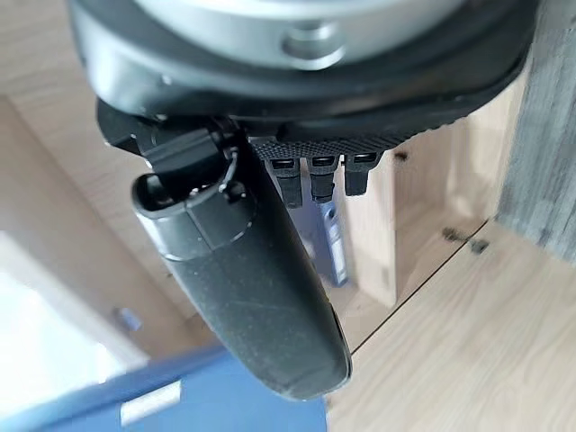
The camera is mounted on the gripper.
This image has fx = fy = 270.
I'd like to know the distance between point [373, 238] and point [236, 264].
Options: 0.507 m | 0.826 m
=> 0.507 m
What's the camera's distance to point [358, 139]?
Options: 0.038 m | 0.072 m | 0.137 m | 0.020 m
=> 0.072 m
What's the camera depth reading for point [537, 206]?
Options: 1.086 m | 0.683 m
=> 0.683 m
Give me the depth of point [256, 215].
Options: 0.033 m | 0.067 m
=> 0.067 m
quick q: point [236, 264] under 0.04 m from the cam?
Options: Yes | No
=> No
Which sits closer to the camera, point [373, 238] or point [283, 274], in this frame?
Options: point [283, 274] | point [373, 238]
=> point [283, 274]
Looking at this photo, what's the depth of point [546, 57]?
Options: 1.535 m | 0.527 m | 0.899 m | 2.620 m
=> 0.527 m
I'm wondering how far point [537, 206] is from point [283, 274].
Options: 1.453 m | 0.875 m
=> 0.875 m
